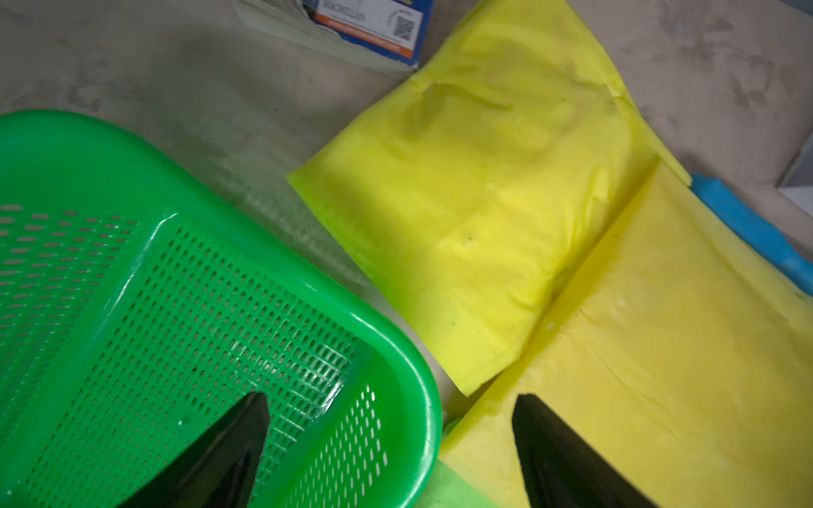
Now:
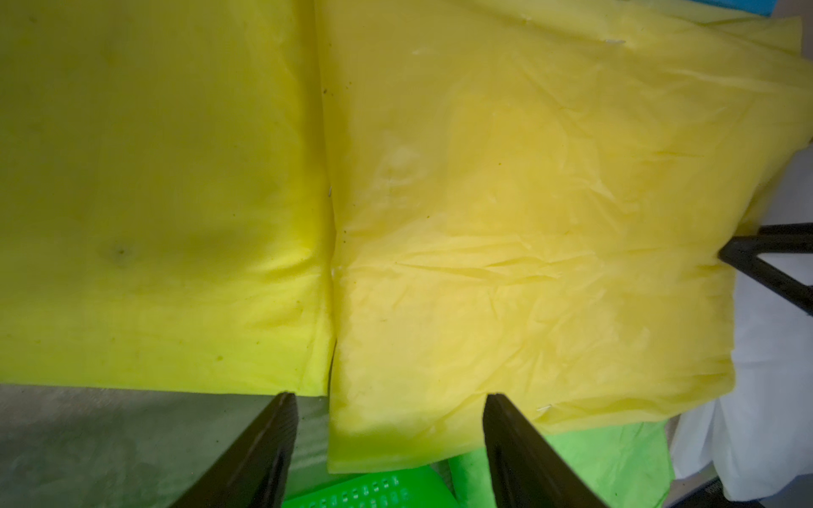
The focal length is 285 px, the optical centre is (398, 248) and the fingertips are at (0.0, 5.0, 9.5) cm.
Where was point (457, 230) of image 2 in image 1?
[636, 357]
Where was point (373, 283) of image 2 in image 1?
[570, 349]
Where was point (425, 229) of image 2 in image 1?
[620, 342]
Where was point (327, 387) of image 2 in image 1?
[479, 391]
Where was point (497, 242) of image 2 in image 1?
[653, 382]
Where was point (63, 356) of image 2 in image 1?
[398, 263]
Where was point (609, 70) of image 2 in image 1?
[774, 331]
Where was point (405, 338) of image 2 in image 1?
[556, 396]
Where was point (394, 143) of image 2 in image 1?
[638, 285]
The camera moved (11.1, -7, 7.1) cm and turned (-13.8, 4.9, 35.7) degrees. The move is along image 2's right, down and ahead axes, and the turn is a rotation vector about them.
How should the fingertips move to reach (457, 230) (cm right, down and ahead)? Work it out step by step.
Same point in image 1: (636, 357)
Lens distortion: small
Corrected for the turn = (636, 357) rotated by (13.8, -4.9, -35.7) degrees = (596, 145)
Shift in x = 596 - 457 = 139 px
Pixels from centre = 596 - 398 = 198 px
Depth = (focal length * move right - pixels from centre * move ahead) / shift = (285 * 11.1 - 198 * 7.1) / 139 = (3163.5 - 1405.8) / 139 = 1757.7 / 139 = 12.6 cm
Right of the camera = (x - centre x) * depth / focal length = (457 - 398) * 12.6 / 285 = 2.6 cm
Down from the camera = (y - centre y) * depth / focal length = (230 - 248) * 12.6 / 285 = -0.8 cm
Offset = (right, down, depth) - fingertips = (2.6, -0.8, 12.6) - (0.0, 5.0, 9.5) = (2.6, -5.8, 3.1) cm
If I closed now, would that point be between the fingertips? no
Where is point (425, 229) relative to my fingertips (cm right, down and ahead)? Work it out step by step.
Same point in image 1: (620, 342)
Lens distortion: small
Corrected for the turn = (620, 342) rotated by (13.8, -4.9, -35.7) degrees = (578, 141)
Shift in x = 578 - 425 = 153 px
Pixels from centre = 578 - 398 = 180 px
Depth = (focal length * move right - pixels from centre * move ahead) / shift = (285 * 11.1 - 180 * 7.1) / 153 = (3163.5 - 1278) / 153 = 1885.5 / 153 = 12.3 cm
Right of the camera = (x - centre x) * depth / focal length = (425 - 398) * 12.3 / 285 = 1.2 cm
Down from the camera = (y - centre y) * depth / focal length = (229 - 248) * 12.3 / 285 = -0.8 cm
Offset = (right, down, depth) - fingertips = (1.2, -0.8, 12.3) - (0.0, 5.0, 9.5) = (1.2, -5.8, 2.8) cm
If I closed now, would that point be between the fingertips? no
